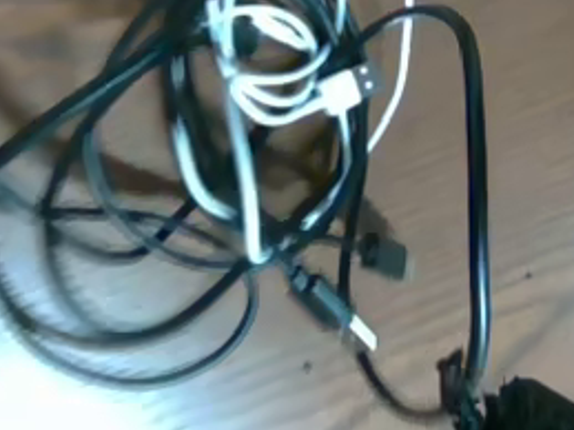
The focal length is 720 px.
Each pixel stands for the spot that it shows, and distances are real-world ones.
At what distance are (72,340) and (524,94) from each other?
0.760 ft

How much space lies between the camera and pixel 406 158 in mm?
326

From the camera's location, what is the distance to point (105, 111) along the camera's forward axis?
9.98 inches

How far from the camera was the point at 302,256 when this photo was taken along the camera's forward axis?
30.9 centimetres

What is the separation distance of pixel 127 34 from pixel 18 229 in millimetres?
81

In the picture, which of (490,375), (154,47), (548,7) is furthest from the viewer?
(490,375)

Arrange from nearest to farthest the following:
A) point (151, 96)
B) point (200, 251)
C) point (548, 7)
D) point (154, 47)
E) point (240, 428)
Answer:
point (154, 47) < point (151, 96) < point (200, 251) < point (240, 428) < point (548, 7)

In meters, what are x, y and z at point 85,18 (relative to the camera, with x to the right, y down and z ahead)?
(-0.072, -0.070, 0.247)

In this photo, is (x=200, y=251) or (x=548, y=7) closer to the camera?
(x=200, y=251)

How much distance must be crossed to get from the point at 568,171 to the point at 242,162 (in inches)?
7.37

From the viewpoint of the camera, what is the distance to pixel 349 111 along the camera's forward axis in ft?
0.943

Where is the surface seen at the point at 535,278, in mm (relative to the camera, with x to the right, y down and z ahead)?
(119, 30, 375)

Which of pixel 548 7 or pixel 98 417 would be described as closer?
pixel 98 417

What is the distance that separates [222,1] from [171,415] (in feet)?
0.544

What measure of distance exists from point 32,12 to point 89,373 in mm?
138

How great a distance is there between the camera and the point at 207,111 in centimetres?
27.6

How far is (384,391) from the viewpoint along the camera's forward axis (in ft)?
1.132

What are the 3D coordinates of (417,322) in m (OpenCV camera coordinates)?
(0.058, 0.049, 0.346)

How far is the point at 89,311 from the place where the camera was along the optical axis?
27.0 centimetres

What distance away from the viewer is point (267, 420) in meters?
0.318

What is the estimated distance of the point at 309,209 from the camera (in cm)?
29.4

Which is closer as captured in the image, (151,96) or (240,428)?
(151,96)

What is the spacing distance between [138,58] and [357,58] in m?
0.090
